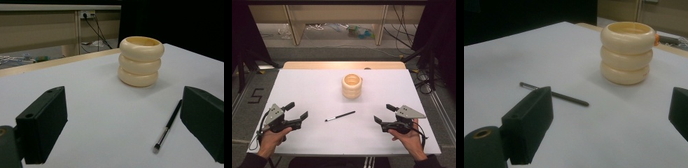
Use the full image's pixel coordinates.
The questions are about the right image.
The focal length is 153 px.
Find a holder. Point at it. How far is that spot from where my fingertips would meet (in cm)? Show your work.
Where the fingertips would meet: at (608, 95), depth ~ 11.2 cm
Holder: at (627, 52), depth ~ 25.2 cm
Ahead = object depth - fingertip depth = 25.2 - 11.2 = 14.0 cm
Right of the fingertips ~ 4.3 cm
Down from the fingertips ~ -6.1 cm
Total distance = sqrt(ahead**2 + right**2 + down**2) = sqrt(14.0**2 + 4.3**2 + (-6.1)**2) = 15.9 cm
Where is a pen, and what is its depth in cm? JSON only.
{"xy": [560, 95], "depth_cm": 26.8}
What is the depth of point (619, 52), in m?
0.257
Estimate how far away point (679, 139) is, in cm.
20.3
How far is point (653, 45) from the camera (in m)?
0.260
